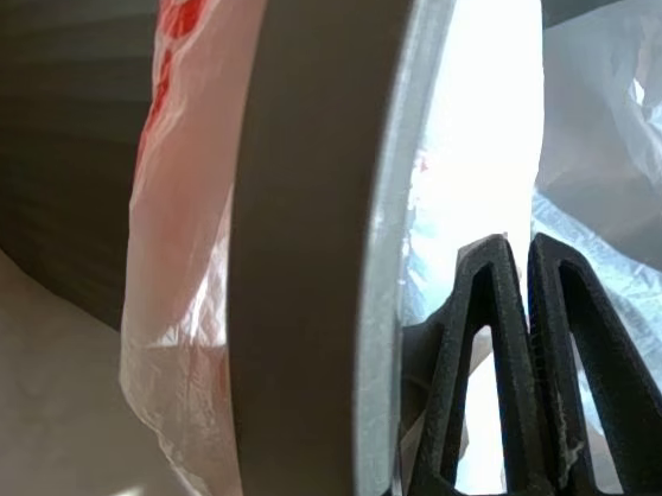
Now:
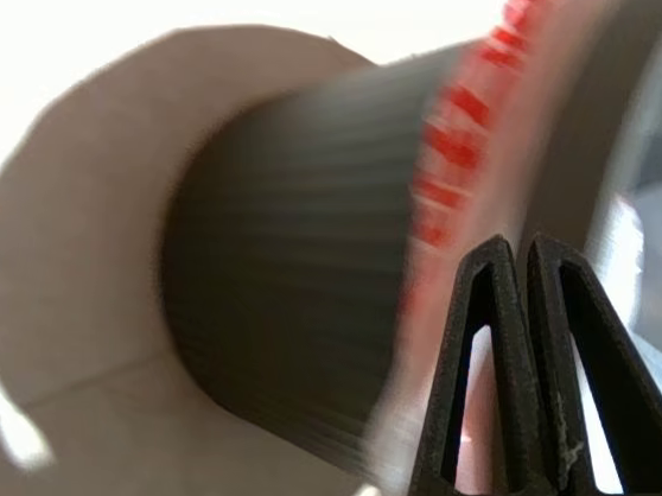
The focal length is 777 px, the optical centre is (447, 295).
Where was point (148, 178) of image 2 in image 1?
out of view
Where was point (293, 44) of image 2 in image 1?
out of view
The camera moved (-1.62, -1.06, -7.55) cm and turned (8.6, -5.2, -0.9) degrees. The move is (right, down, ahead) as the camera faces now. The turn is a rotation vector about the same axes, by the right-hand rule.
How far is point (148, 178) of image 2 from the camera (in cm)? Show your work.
Match in image 1: out of view, so can't triangulate
Estimated depth: about 38.8 cm
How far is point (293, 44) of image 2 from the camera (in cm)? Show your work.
Match in image 1: out of view, so can't triangulate
Estimated depth: about 43.6 cm
